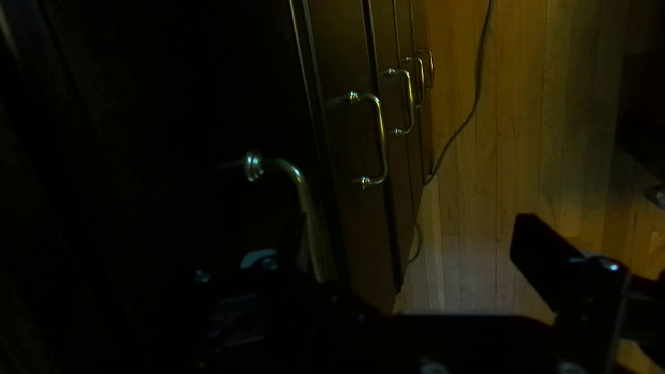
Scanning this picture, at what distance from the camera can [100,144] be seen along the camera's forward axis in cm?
14.1

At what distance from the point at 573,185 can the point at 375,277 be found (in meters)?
1.01

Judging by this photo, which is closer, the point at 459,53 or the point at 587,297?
the point at 587,297

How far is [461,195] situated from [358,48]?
1004 mm

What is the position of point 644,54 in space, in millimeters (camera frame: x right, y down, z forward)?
(823, -358, 1016)

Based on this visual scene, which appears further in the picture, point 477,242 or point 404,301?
point 404,301

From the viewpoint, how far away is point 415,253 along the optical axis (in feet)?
4.87

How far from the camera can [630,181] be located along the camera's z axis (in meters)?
1.15

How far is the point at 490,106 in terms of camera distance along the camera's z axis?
3.904 feet

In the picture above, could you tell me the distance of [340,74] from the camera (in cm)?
37.9

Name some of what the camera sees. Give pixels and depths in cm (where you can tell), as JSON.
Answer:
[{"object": "cable", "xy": [474, 109]}, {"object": "curved handle", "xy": [291, 172], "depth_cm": 21.3}]

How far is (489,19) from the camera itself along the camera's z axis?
1.10 meters

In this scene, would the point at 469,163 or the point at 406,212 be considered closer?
the point at 406,212

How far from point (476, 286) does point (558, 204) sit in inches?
17.21

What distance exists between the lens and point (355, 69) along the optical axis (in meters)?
0.42

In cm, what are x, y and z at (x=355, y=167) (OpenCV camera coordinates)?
(2.2, -2.3, 41.6)

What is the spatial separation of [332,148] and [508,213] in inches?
44.60

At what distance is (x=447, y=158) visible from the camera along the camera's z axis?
4.258ft
